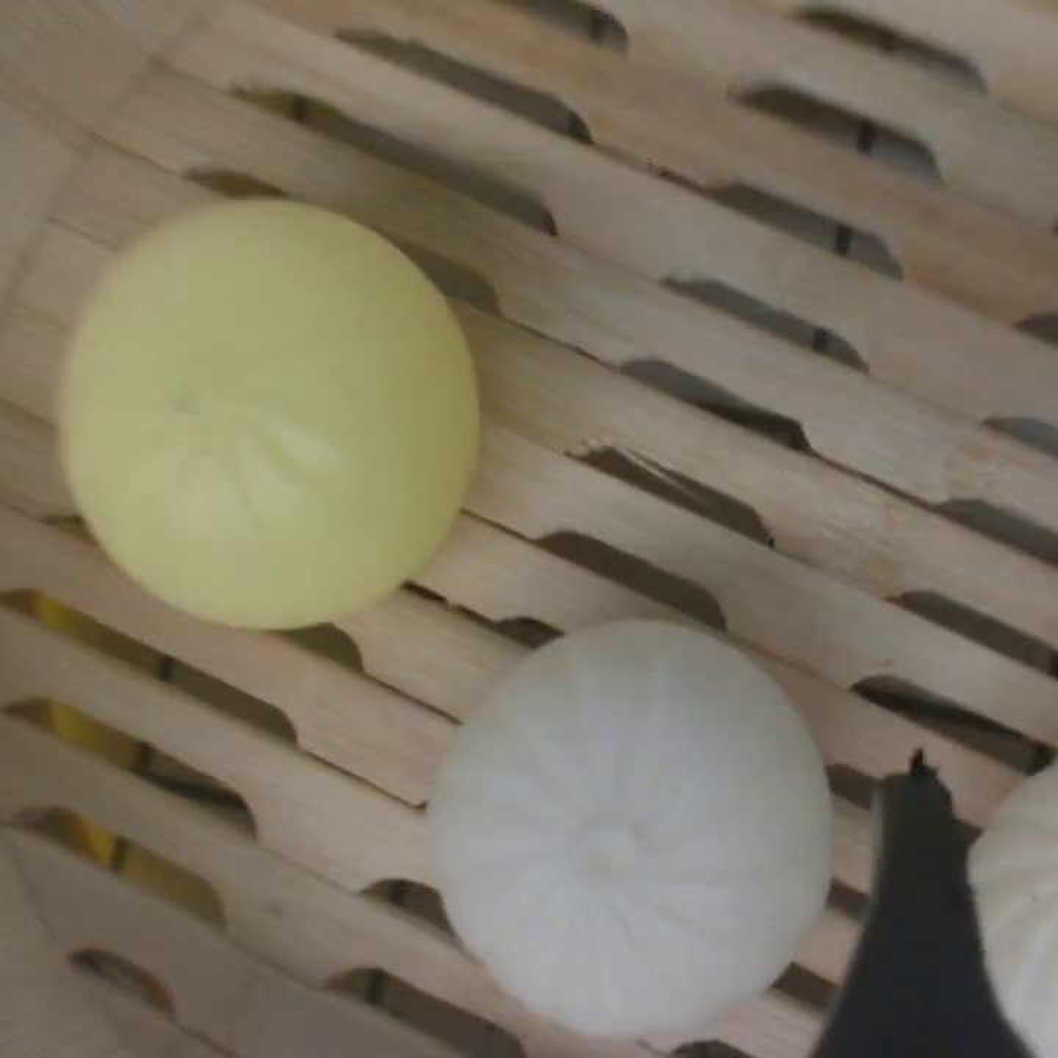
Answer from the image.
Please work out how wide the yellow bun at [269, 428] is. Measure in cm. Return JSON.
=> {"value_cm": 5.4}
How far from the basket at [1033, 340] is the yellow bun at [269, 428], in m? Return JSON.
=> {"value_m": 0.105}
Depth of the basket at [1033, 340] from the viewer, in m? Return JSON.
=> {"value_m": 0.190}
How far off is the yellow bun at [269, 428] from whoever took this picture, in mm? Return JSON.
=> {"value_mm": 170}
